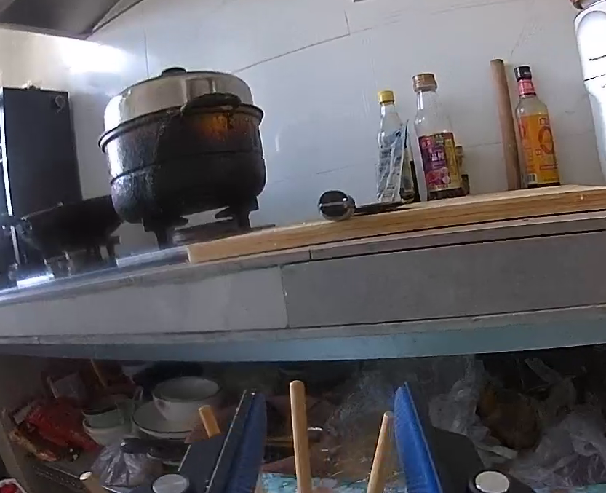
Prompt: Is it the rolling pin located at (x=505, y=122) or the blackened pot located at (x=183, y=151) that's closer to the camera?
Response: Looks like the blackened pot.

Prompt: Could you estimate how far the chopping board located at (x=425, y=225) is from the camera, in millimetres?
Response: Close to 359mm.

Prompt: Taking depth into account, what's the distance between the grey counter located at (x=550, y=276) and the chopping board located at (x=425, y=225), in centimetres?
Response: Somewhere around 11.0cm.

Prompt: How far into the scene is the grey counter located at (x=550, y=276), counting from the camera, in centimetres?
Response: The camera is 29.4cm from the grey counter located at (x=550, y=276).

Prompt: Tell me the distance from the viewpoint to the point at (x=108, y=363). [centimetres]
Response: It's roughly 118.8cm from the lens.

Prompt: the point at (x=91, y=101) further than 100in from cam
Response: no

